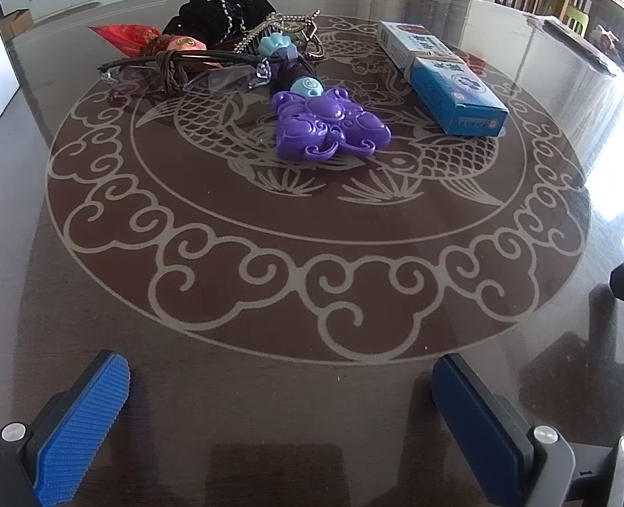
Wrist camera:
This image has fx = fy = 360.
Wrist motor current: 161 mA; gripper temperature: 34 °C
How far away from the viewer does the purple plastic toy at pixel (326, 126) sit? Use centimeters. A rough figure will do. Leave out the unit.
15
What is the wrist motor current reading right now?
161 mA
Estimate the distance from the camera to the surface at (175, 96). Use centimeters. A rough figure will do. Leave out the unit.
19
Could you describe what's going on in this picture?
A gripper with two blue-padded fingers is facing a glossy dark surface decorated with a large round design. Toward the back sit a shiny purple item, a blue and white box, and a jumble of cords, a chain and something red. Bright light reflects off the surface at the right.
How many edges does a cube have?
12 edges
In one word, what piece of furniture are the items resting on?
Table
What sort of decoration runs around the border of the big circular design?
Swirling, cloud-like scrolls
